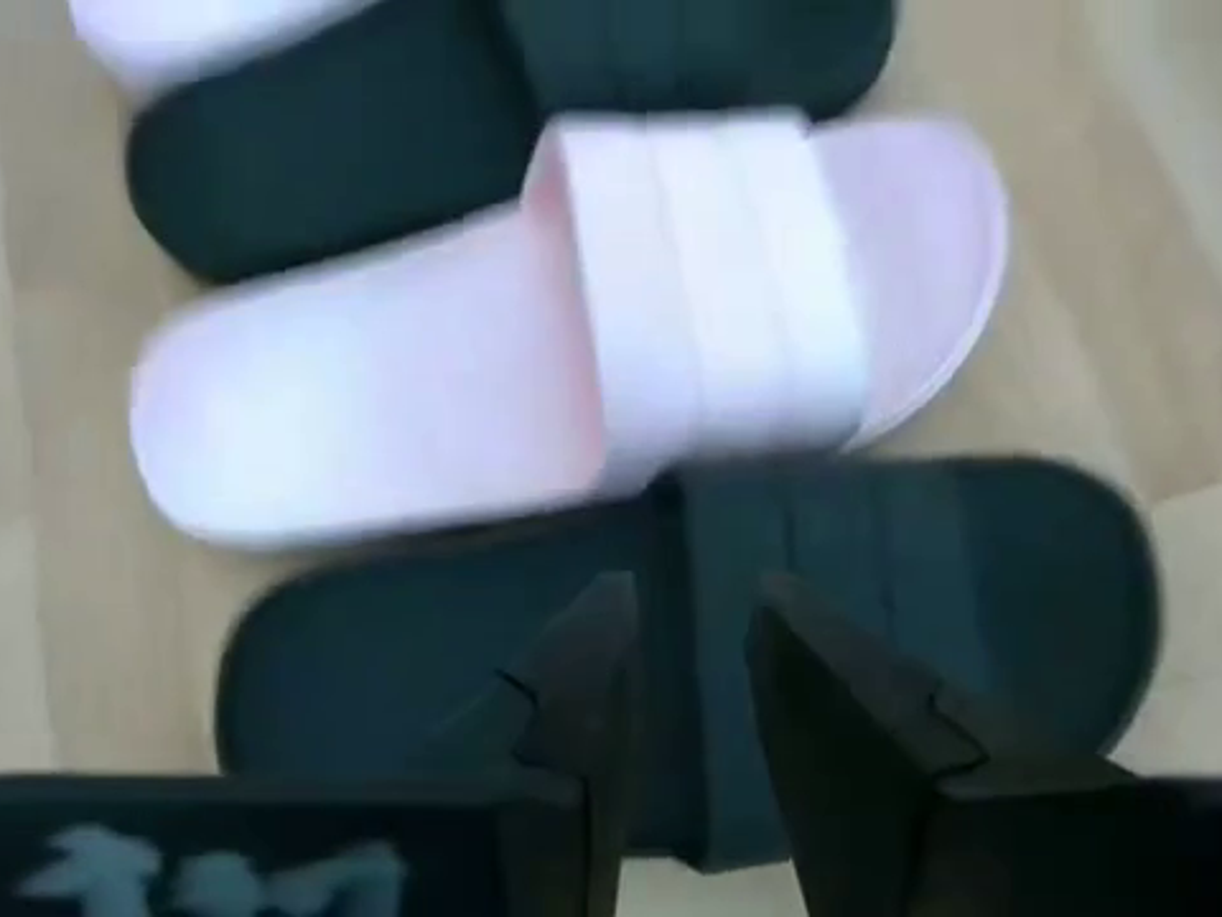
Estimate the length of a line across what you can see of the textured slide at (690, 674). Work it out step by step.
Actual span ≈ 8.8 cm
Edge pixels: (644, 498), (740, 865)
Span in pixels = √((740 - 644)² + (865 - 498)²) = 379 px
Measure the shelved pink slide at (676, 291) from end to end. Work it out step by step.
Actual span ≈ 25.1 cm
Edge pixels: (134, 395), (1007, 229)
Span in pixels = √((1007 - 134)² + (395 - 229)²) = 889 px
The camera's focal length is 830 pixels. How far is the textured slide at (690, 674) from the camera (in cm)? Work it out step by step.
Distance = focal length × actual span / span in pixels = 830 × 8.8 / 379 = 19.3 cm
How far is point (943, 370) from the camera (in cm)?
22.9
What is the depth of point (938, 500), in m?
0.19
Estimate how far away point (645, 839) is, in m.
0.19
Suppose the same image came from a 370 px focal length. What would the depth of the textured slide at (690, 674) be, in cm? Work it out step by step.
Distance = focal length × actual span / span in pixels = 370 × 8.8 / 379 = 8.6 cm
